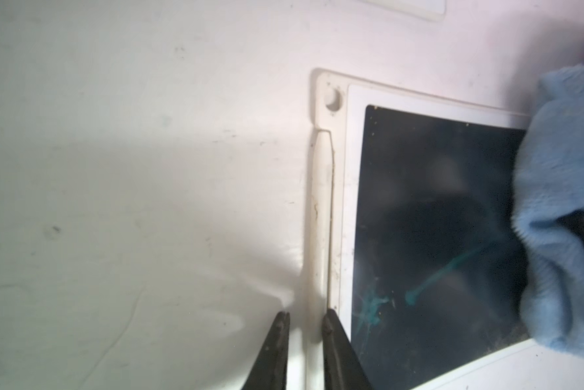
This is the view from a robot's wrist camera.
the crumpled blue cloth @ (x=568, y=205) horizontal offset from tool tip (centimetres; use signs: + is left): -14
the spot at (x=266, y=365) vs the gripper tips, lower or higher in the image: lower
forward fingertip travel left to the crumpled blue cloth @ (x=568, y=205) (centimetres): 4
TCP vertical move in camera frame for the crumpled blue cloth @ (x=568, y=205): up
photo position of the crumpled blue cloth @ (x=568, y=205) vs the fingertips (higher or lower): higher
